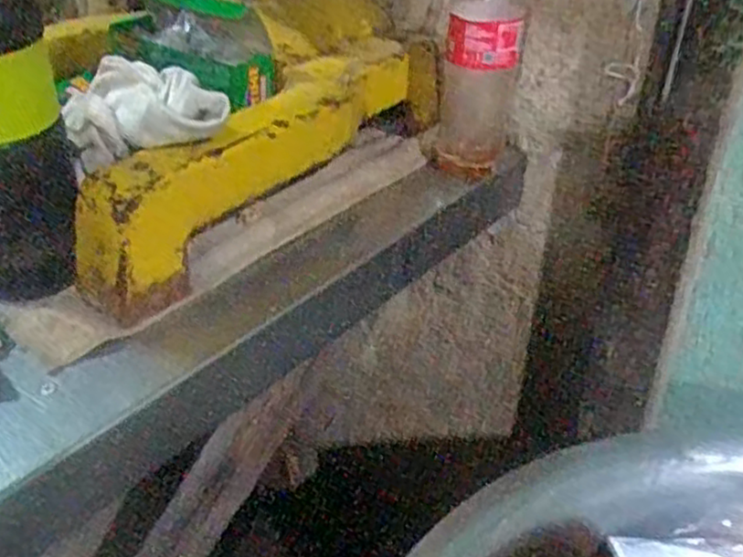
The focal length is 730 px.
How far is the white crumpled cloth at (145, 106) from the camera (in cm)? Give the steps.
Endpoints: (67, 138), (223, 92)
Actual size ≈ 10.0 cm
Size in the image = sqrt((223 - 67)^2 + (138 - 92)^2) = 163 px
Distance from the camera = focal length * actual size / size in the image = 730 * 10.0 / 163 = 44.8 cm
